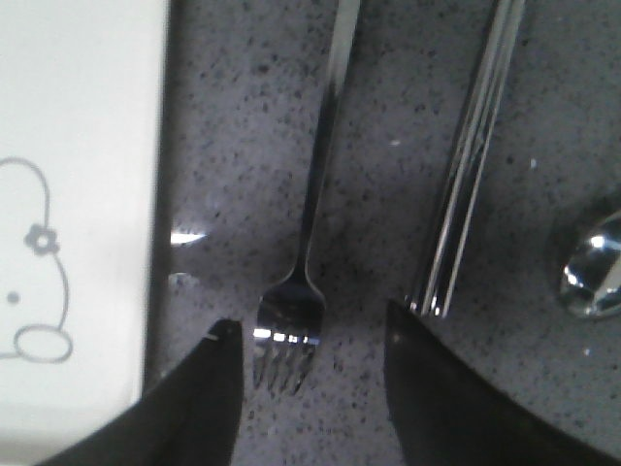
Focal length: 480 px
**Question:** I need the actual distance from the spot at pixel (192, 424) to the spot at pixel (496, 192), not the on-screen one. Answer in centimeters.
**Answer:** Estimated: 14.6 cm.

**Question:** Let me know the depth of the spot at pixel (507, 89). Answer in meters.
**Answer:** Its depth is about 0.177 m.

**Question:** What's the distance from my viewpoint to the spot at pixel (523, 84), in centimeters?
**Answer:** Roughly 17.7 cm from the viewpoint.

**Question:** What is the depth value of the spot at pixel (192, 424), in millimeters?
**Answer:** The camera is 74 mm from the spot at pixel (192, 424).

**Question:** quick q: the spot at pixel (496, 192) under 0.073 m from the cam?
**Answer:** no

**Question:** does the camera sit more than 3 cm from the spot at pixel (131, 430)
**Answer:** yes

